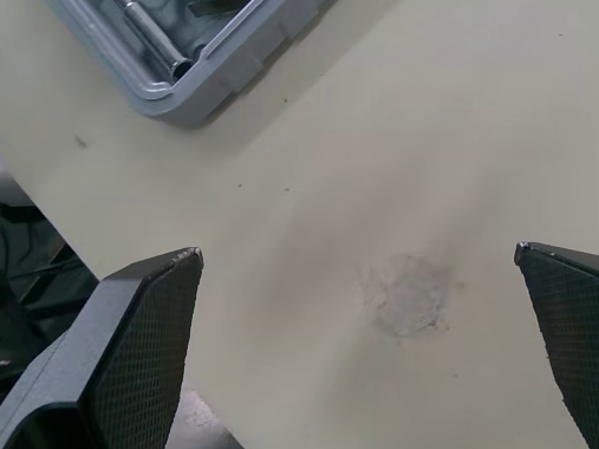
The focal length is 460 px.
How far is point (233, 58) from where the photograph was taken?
5.69 inches

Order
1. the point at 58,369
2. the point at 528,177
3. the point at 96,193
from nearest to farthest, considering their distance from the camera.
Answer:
the point at 58,369 < the point at 528,177 < the point at 96,193

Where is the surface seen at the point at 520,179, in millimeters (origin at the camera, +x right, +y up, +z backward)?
(61, 12, -125)

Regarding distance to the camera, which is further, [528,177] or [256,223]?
[256,223]

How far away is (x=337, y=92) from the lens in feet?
0.480

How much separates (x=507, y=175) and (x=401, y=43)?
0.053 meters

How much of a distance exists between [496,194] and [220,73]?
91 millimetres

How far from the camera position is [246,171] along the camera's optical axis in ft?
0.496

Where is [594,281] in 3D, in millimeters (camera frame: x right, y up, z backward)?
(47, -9, -72)

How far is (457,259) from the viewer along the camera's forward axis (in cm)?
12.7

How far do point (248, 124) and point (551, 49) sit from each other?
93 mm

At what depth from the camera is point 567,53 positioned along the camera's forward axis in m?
0.127

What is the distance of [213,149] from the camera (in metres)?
0.156

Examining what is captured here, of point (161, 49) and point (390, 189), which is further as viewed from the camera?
point (161, 49)

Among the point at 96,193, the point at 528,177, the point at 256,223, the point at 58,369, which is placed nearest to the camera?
the point at 58,369

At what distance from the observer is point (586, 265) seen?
0.077m

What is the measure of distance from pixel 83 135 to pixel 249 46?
7.6 cm

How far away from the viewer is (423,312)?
0.417 ft

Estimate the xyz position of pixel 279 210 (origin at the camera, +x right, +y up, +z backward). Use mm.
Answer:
(-6, 4, -146)

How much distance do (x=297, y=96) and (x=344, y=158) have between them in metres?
0.027

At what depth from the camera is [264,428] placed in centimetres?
13.3

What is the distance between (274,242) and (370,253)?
3.0 cm

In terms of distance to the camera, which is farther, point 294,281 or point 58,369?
point 294,281
